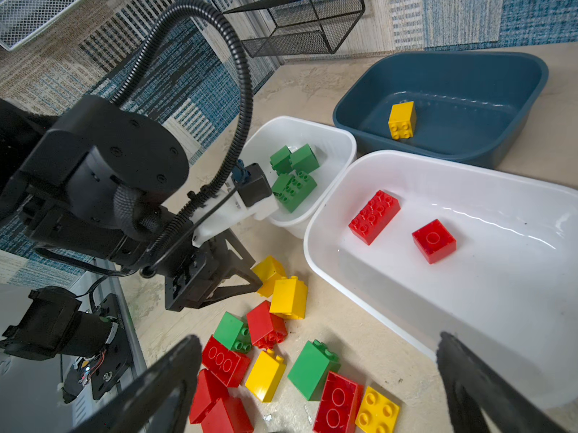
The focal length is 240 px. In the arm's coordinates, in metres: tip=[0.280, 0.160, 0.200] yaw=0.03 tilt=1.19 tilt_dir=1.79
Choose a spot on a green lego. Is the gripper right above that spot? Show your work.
Green lego: at (317, 361)
Going straight down, the gripper lands at: (403, 391)
Error right in the image: about -0.074 m
Error up in the image: about 0.024 m
Image right, in the arm's axes = (cos(yaw), sin(yaw)) = (cos(0.03), sin(0.03)) = (1.000, 0.030)
Image up, in the arm's axes = (-sin(yaw), cos(yaw)) = (-0.030, 1.000)
Move = error right * image right + error up * image up = -0.074 * (1.000, 0.030) + 0.024 * (-0.030, 1.000) = (-0.075, 0.022) m
Target = tip + move = (0.280, 0.160) + (-0.075, 0.022) = (0.205, 0.182) m
Length of the move = sqrt((-0.075)^2 + 0.022^2) = 0.078 m
Lined up (within 0.02 m)? 0.078 >= 0.02, so no
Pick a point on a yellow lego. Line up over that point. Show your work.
Yellow lego: at (264, 377)
Going straight down, the gripper lands at: (403, 391)
Error right in the image: about -0.150 m
Error up in the image: about 0.017 m
Image right, in the arm's axes = (cos(yaw), sin(yaw)) = (cos(0.03), sin(0.03)) = (1.000, 0.030)
Image up, in the arm's axes = (-sin(yaw), cos(yaw)) = (-0.030, 1.000)
Move = error right * image right + error up * image up = -0.150 * (1.000, 0.030) + 0.017 * (-0.030, 1.000) = (-0.151, 0.013) m
Target = tip + move = (0.280, 0.160) + (-0.151, 0.013) = (0.129, 0.173) m
Length of the move = sqrt((-0.151)^2 + 0.013^2) = 0.152 m
Lined up before moving (within 0.02 m)? 0.152 >= 0.02, so no
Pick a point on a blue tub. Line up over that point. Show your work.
Blue tub: at (474, 92)
Going straight down, the gripper lands at: (403, 391)
Error right in the image: about 0.175 m
Error up in the image: about 0.320 m
Image right, in the arm's axes = (cos(yaw), sin(yaw)) = (cos(0.03), sin(0.03)) = (1.000, 0.030)
Image up, in the arm's axes = (-sin(yaw), cos(yaw)) = (-0.030, 1.000)
Move = error right * image right + error up * image up = 0.175 * (1.000, 0.030) + 0.320 * (-0.030, 1.000) = (0.165, 0.325) m
Target = tip + move = (0.280, 0.160) + (0.165, 0.325) = (0.445, 0.485) m
Length of the move = sqrt(0.165^2 + 0.325^2) = 0.364 m
Lined up before moving (within 0.02 m)? 0.364 >= 0.02, so no
